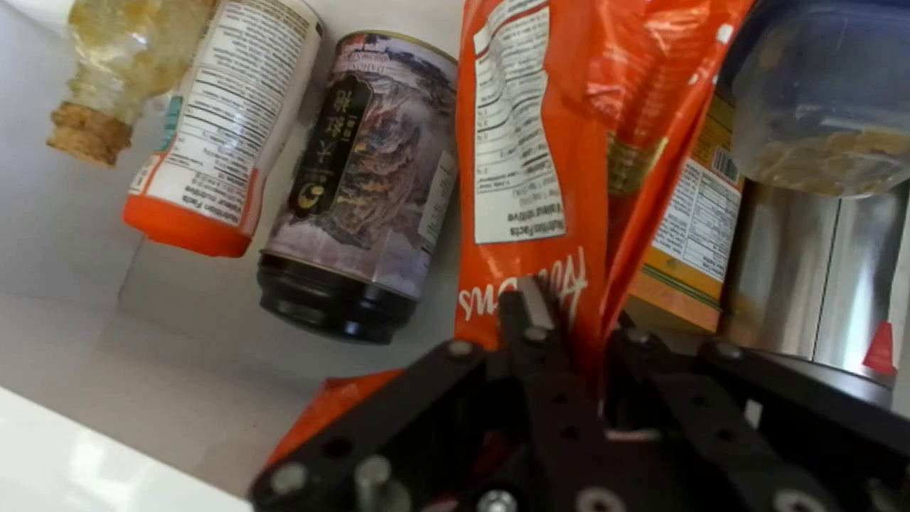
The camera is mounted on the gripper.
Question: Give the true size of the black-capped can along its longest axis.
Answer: I make the black-capped can about 164 millimeters.

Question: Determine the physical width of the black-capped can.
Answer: Looks like 85 millimeters.

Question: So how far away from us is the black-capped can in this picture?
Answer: About 264 millimeters.

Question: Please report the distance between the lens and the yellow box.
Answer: 229 millimeters.

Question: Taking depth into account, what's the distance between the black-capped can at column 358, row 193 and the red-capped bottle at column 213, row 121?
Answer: Best guess: 74 millimeters.

